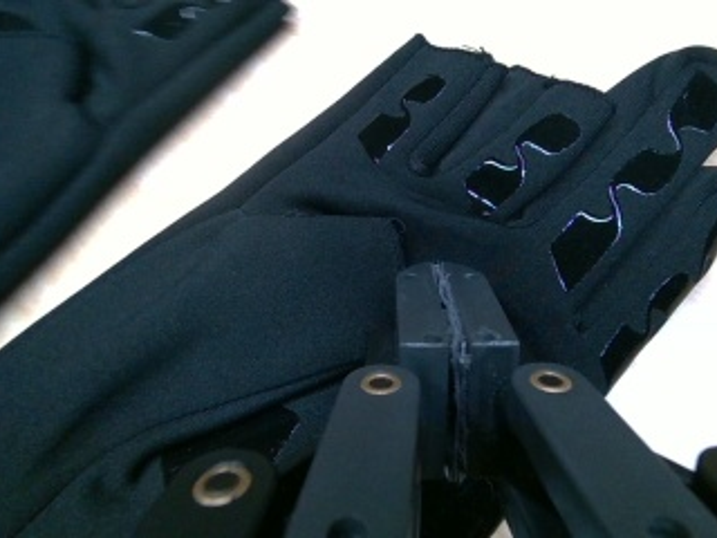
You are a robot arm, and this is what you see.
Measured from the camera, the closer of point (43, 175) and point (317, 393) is point (317, 393).
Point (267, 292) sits 10.8 centimetres from the camera.
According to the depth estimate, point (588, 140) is 11.6 centimetres from the camera.
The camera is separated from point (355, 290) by 10.7 centimetres.
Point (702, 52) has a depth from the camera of 12.3 centimetres.
